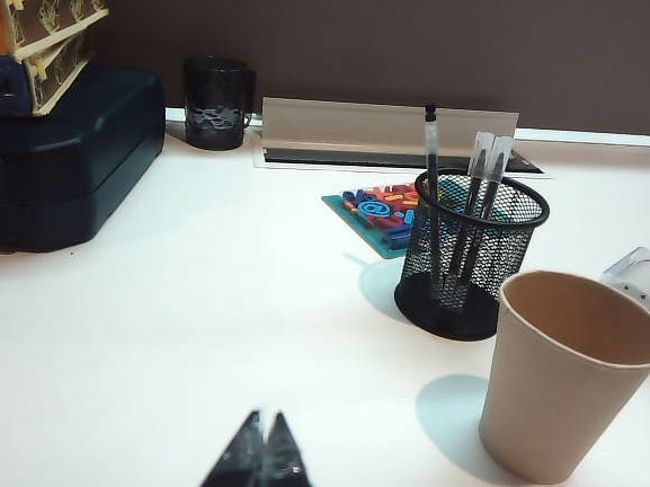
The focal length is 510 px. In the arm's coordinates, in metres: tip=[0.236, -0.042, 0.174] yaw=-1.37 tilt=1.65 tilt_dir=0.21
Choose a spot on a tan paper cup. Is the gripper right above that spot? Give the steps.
Tan paper cup: at (570, 374)
Spot straight below the gripper: below the picture
Gap right in the picture: about 0.126 m
Gap up in the picture: about 0.111 m
Picture right, in the arm's axes = (cos(yaw), sin(yaw)) = (cos(-1.37), sin(-1.37)) = (0.199, -0.980)
Picture up, in the arm's axes = (-sin(yaw), cos(yaw)) = (0.980, 0.199)
Move = gap right * picture right + gap up * picture up = 0.126 * (0.199, -0.980) + 0.111 * (0.980, 0.199) = (0.134, -0.101) m
New position = tip + move = (0.236, -0.042) + (0.134, -0.101) = (0.370, -0.143) m
Distance to move = sqrt(0.134^2 + (-0.101)^2) = 0.168 m
Lined up (within 0.02 m)? 0.168 >= 0.02, so no
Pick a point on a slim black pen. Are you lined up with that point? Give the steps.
Slim black pen: at (432, 148)
Spot straight below the gripper: below the picture
Gap right in the picture: about 0.091 m
Gap up in the picture: about 0.286 m
Picture right, in the arm's axes = (cos(yaw), sin(yaw)) = (cos(-1.37), sin(-1.37)) = (0.199, -0.980)
Picture up, in the arm's axes = (-sin(yaw), cos(yaw)) = (0.980, 0.199)
Move = gap right * picture right + gap up * picture up = 0.091 * (0.199, -0.980) + 0.286 * (0.980, 0.199) = (0.298, -0.032) m
New position = tip + move = (0.236, -0.042) + (0.298, -0.032) = (0.534, -0.074) m
Distance to move = sqrt(0.298^2 + (-0.032)^2) = 0.300 m
Lined up (within 0.02 m)? 0.300 >= 0.02, so no
